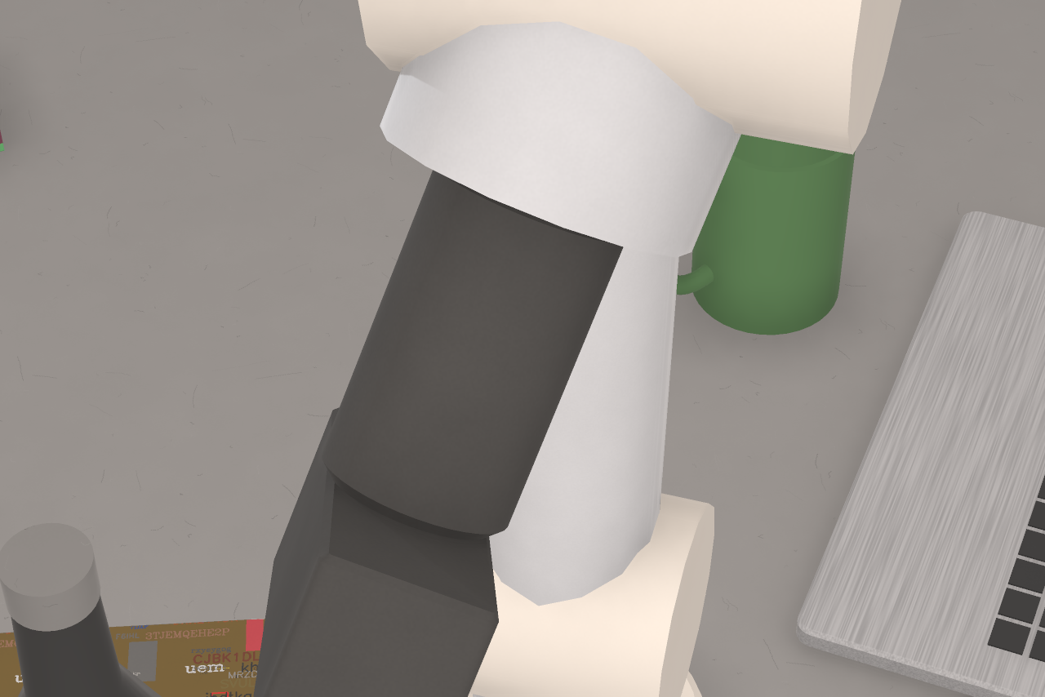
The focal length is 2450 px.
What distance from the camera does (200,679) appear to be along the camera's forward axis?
101.4 centimetres

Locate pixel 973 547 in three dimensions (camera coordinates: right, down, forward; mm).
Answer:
(210, 93, 1142)

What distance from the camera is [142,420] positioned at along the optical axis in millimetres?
1219

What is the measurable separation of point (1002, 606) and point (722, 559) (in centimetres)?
13.1

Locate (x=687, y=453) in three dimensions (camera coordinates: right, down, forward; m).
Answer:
(0.081, 0.051, 1.201)

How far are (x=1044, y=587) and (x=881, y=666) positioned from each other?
87 mm

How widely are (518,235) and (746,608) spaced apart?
63.8 cm

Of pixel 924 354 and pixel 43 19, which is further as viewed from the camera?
pixel 43 19

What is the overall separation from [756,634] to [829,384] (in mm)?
166

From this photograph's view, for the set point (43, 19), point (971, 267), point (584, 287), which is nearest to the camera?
point (584, 287)

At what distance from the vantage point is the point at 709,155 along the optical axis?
0.517 m

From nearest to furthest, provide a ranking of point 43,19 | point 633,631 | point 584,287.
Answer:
point 584,287
point 633,631
point 43,19

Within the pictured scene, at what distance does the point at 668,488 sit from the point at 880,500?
0.335 ft

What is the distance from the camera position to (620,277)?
83.9 cm

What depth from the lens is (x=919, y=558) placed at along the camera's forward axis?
1137 millimetres

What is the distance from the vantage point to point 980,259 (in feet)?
4.200

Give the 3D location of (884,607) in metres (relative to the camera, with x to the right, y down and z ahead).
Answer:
(0.165, 0.118, 1.117)

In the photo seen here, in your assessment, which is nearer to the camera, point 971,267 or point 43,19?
point 971,267

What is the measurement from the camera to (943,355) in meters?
1.231

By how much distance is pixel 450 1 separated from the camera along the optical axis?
0.501 meters

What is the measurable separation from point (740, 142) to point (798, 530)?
0.216 metres

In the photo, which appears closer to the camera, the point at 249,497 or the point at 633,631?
the point at 633,631

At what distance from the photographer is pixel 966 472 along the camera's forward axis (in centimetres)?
117.5
